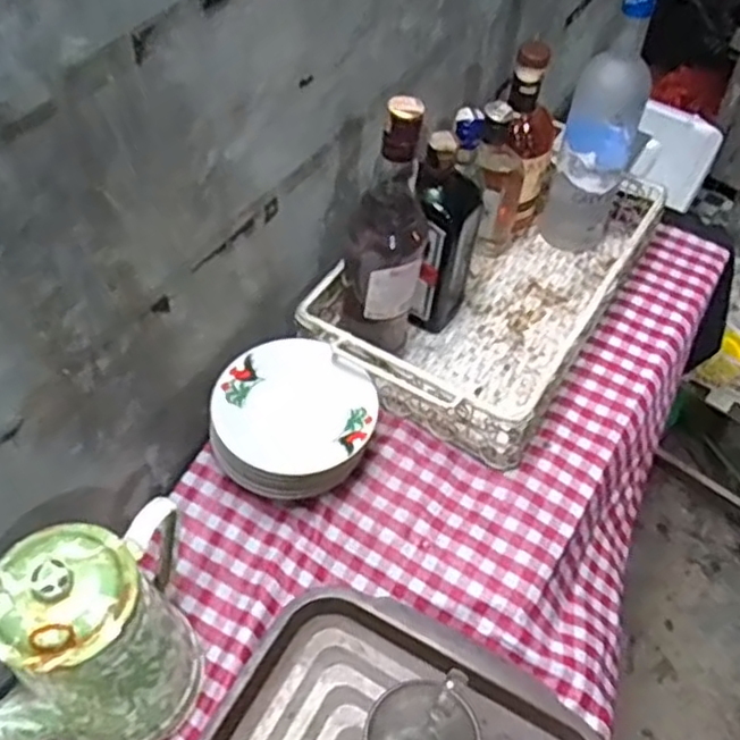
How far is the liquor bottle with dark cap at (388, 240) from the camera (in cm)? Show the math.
Endpoints: (415, 97), (364, 340)
True size ≈ 22.7 cm
Apparent size = √((415 - 364)² + (340 - 97)²) = 248 px
Focal length ≈ 750 px
Depth = focal length × true size / apparent size = 750 × 22.7 / 248 = 68.6 cm
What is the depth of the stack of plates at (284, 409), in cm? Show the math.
Endpoints: (209, 416), (378, 416)
True size ≈ 15.8 cm
Apparent size = 378 - 209 = 169 px
Depth = focal length × true size / apparent size = 750 × 15.8 / 169 = 70.1 cm
